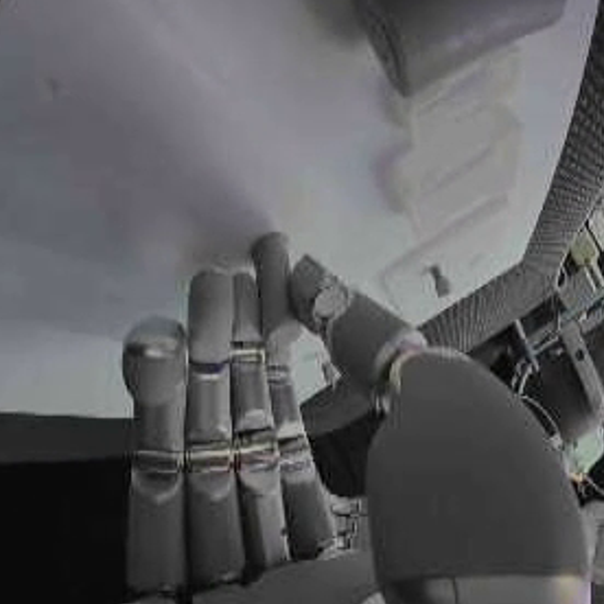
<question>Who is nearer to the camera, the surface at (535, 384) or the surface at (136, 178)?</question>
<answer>the surface at (136, 178)</answer>
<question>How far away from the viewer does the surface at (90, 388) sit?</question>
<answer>approx. 169 millimetres</answer>
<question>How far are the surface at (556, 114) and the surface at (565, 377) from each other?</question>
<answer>approx. 1328 millimetres</answer>
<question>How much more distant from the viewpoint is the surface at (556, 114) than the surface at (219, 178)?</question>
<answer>approx. 28 millimetres</answer>
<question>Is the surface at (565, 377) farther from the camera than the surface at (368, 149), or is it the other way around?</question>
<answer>the surface at (565, 377)</answer>
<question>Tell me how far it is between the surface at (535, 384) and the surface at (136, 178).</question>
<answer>approx. 1447 millimetres</answer>
